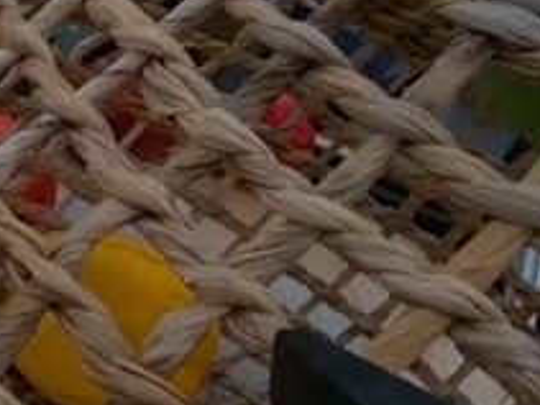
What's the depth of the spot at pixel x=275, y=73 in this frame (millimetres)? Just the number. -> 150
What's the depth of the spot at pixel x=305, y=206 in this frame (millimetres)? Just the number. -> 133
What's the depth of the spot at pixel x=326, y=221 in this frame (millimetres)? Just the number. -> 131
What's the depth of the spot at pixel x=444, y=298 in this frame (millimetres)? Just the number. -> 126
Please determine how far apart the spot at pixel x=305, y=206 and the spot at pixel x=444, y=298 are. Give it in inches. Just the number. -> 0.9
